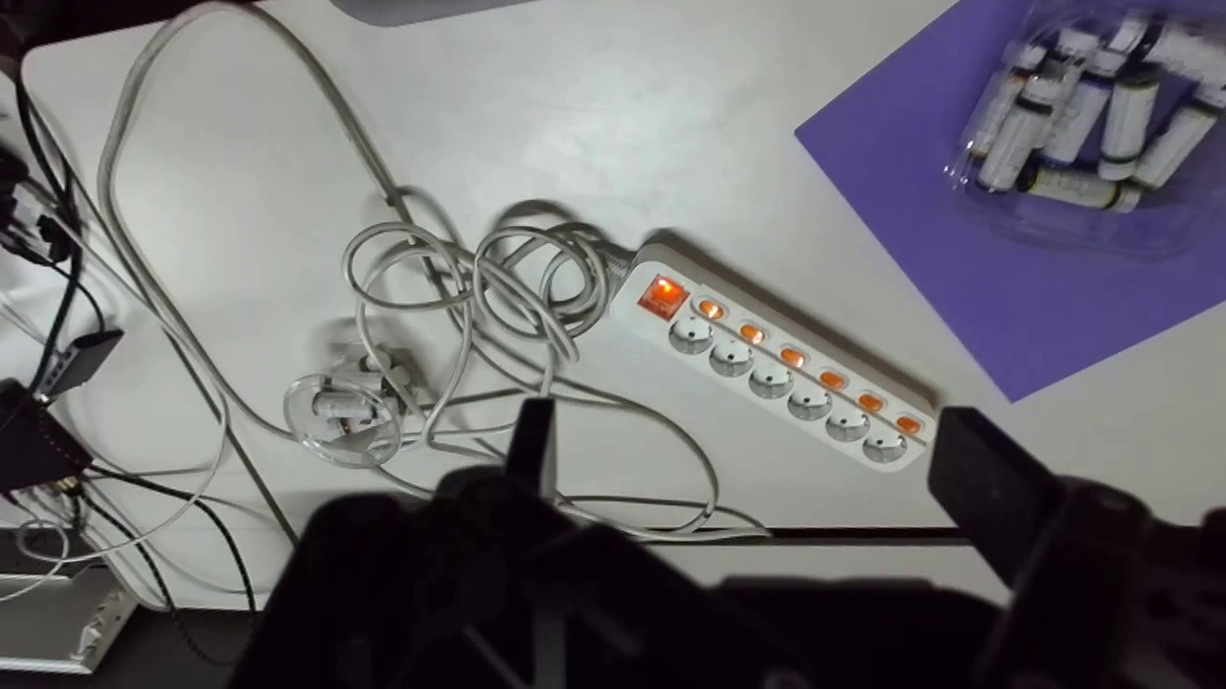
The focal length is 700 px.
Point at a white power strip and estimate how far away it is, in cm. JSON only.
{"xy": [747, 347], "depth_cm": 61.1}
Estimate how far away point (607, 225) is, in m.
0.606
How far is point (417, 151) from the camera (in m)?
0.592
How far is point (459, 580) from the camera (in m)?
0.114
